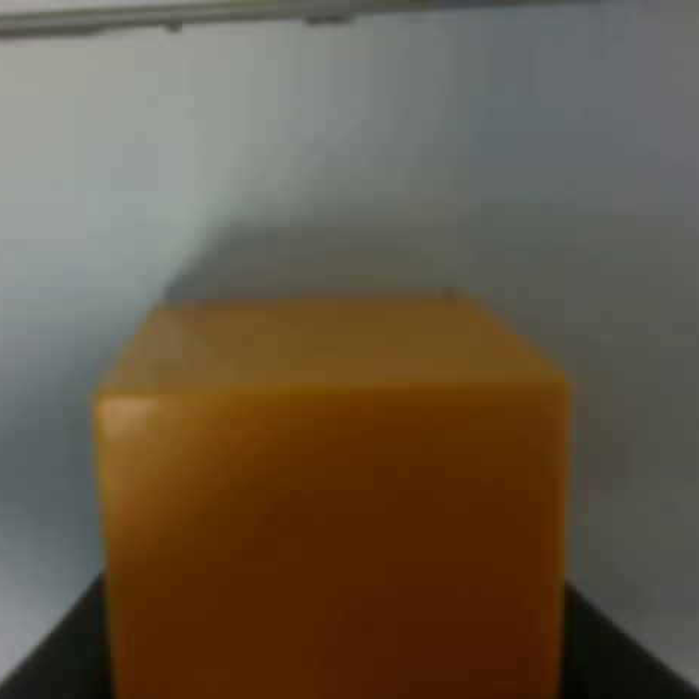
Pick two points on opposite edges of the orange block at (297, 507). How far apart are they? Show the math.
Real size ≈ 4.5 cm
Opposite edges: (103, 507), (563, 507)
Apparent size = 563 - 103 = 460 px
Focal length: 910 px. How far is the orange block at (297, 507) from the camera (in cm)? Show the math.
Distance from the camera = focal length · real size / apparent size = 910 · 4.5 / 460 = 8.9 cm
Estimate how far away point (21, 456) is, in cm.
13.5
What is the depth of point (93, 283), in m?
0.13
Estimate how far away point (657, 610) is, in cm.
9.7
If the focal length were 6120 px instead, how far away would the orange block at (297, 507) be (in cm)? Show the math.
Distance from the camera = focal length · real size / apparent size = 6120 · 4.5 / 460 = 59.9 cm
